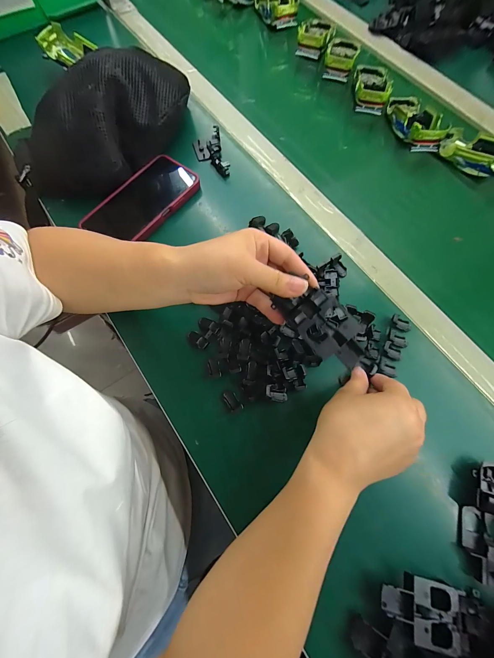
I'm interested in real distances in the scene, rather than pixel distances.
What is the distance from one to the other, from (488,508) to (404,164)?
453mm

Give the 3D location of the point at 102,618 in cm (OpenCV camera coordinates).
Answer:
(-10.4, 21.0, 19.3)

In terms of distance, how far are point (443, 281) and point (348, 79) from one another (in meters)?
0.392

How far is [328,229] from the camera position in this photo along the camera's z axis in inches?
14.46

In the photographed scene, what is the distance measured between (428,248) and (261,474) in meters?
0.360

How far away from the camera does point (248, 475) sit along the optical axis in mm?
274

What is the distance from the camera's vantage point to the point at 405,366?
12.16 inches

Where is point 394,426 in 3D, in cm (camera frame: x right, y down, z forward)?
(11.6, 7.6, 20.8)

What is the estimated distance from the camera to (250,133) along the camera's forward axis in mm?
422

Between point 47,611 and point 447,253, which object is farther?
point 447,253

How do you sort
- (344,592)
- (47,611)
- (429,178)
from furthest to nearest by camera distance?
(429,178) → (344,592) → (47,611)

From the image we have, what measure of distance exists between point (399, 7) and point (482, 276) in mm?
510

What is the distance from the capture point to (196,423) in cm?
29.0

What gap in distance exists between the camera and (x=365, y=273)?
348 mm

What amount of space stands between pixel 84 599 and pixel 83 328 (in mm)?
1018

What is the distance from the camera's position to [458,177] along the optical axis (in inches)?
15.76

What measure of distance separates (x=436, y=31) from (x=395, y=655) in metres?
0.842

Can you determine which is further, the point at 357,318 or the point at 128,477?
the point at 357,318

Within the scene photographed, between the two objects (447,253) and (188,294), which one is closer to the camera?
(188,294)

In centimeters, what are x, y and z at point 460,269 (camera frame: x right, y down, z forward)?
(28.5, -7.9, 35.5)

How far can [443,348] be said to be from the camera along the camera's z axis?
0.317 meters

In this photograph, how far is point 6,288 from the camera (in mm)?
223

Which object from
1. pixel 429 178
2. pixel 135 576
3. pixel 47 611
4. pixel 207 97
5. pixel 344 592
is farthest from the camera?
pixel 207 97
